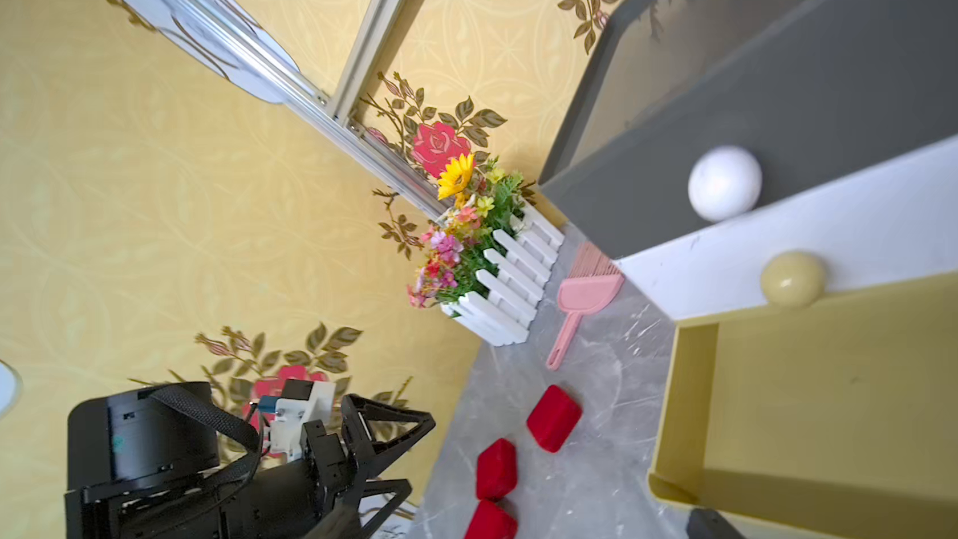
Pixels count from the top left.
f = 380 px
Which of the gripper's sides, right or left, faces away from the yellowish knob from the wrist camera's view?
Left.
To centre the yellowish knob in the shot, which way should the camera pan, right or left?
Right.
